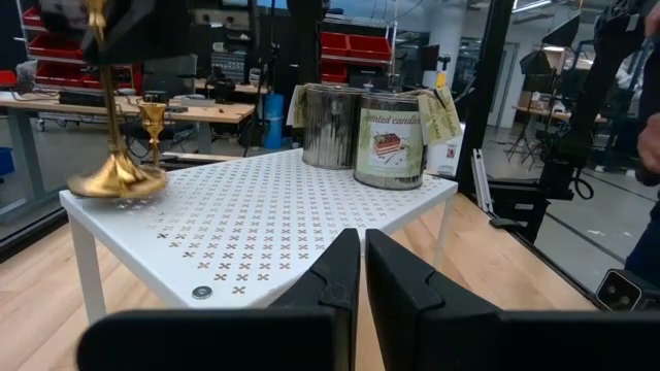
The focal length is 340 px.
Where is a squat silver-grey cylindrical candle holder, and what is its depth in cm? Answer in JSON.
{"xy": [331, 102], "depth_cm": 36.9}
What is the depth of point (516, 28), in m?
3.791
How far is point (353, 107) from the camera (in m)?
0.374
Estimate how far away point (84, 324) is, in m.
0.321
